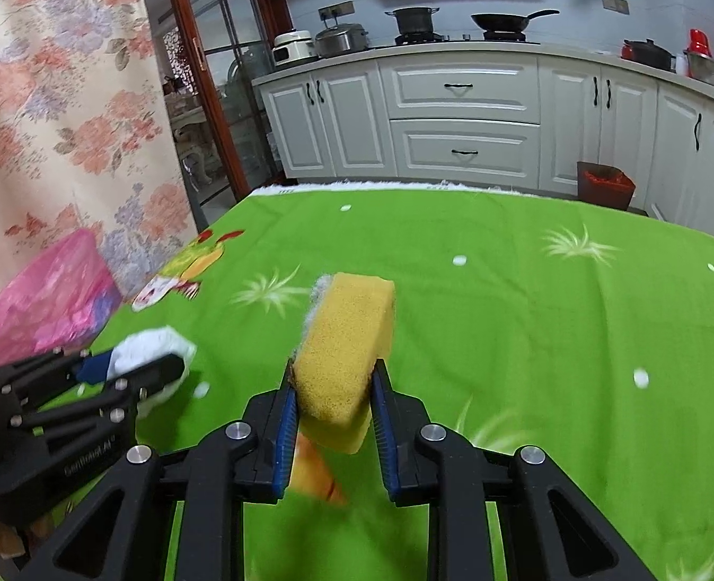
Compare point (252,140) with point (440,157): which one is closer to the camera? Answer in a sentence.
Between point (252,140) and point (440,157), the lens is nearest to point (440,157).
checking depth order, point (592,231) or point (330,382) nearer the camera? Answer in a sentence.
When point (592,231) and point (330,382) are compared by distance to the camera, the closer is point (330,382).
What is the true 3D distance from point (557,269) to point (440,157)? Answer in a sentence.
Taking depth into account, point (557,269) and point (440,157) are 1442 mm apart.
